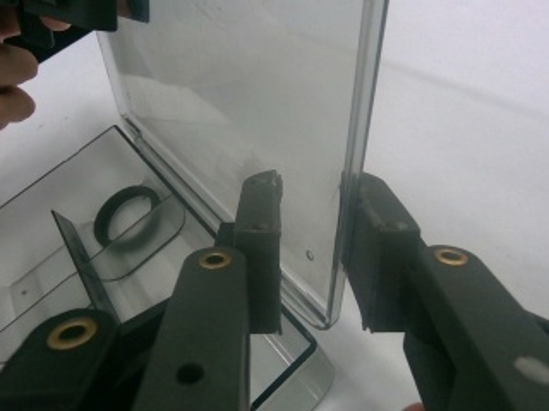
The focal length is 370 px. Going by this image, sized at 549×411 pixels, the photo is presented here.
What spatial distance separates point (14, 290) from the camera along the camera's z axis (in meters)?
0.22

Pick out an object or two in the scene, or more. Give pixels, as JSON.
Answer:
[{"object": "lid", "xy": [247, 84]}, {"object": "ring", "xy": [127, 213]}]

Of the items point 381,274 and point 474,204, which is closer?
point 381,274

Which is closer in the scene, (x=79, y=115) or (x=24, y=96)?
(x=24, y=96)

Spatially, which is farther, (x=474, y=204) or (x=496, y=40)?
(x=496, y=40)

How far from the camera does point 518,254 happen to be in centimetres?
14.8

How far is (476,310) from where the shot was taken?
60mm

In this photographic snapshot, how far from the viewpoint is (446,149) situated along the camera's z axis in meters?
0.19

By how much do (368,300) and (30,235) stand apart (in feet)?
0.69

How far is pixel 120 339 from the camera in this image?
6.3 centimetres

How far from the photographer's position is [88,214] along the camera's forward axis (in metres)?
0.23

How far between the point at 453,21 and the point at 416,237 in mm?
237

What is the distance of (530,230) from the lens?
5.99 inches

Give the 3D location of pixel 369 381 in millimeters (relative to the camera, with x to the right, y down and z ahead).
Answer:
(36, 66, 137)

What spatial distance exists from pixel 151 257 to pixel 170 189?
5.0 cm

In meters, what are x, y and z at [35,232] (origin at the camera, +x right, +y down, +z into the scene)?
(-0.140, 0.016, 0.219)

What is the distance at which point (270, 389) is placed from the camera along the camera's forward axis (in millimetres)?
105

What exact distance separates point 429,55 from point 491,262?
0.494 ft
